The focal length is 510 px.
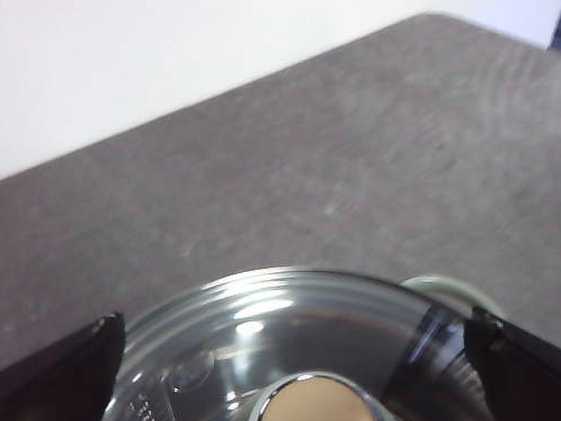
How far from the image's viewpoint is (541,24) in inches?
56.85

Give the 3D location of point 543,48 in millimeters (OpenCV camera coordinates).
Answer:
(452, -278, 872)

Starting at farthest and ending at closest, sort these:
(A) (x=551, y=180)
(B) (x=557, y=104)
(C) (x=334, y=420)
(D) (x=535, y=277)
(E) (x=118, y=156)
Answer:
(B) (x=557, y=104)
(E) (x=118, y=156)
(A) (x=551, y=180)
(D) (x=535, y=277)
(C) (x=334, y=420)

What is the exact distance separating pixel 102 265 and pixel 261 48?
43.7cm

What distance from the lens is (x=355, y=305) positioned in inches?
11.57

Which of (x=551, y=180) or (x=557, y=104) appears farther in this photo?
(x=557, y=104)

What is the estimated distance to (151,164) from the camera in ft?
2.064

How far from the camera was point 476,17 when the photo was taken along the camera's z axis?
1.185m

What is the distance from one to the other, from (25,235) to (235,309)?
348mm

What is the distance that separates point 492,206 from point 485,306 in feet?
0.905

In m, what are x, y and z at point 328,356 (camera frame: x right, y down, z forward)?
(0.028, 0.086, 0.295)

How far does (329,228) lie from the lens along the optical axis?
0.530 metres

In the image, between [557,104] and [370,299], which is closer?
[370,299]

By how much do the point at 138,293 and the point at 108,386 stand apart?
14.38 inches

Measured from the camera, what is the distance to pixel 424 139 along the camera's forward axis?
659 mm

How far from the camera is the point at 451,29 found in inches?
37.34

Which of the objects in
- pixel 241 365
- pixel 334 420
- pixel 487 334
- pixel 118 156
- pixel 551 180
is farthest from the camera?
pixel 118 156

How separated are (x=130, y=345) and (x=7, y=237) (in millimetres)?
345

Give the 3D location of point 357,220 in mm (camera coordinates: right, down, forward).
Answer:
(83, 10, 540)

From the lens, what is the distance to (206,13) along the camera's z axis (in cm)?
68.5

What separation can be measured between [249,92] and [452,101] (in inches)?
11.77

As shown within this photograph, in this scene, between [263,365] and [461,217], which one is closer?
[263,365]

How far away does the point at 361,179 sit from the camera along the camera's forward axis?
1.951 ft
